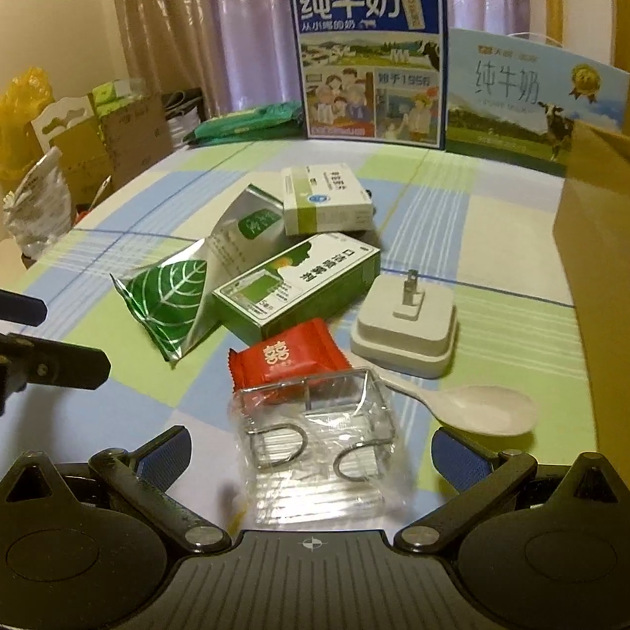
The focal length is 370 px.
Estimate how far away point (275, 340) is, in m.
0.216
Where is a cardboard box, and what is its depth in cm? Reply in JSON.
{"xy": [316, 276], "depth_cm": 24.5}
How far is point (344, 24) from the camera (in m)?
0.379
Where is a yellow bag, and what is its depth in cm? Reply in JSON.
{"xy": [23, 150], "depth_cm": 98.4}
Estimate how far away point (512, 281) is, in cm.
26.9
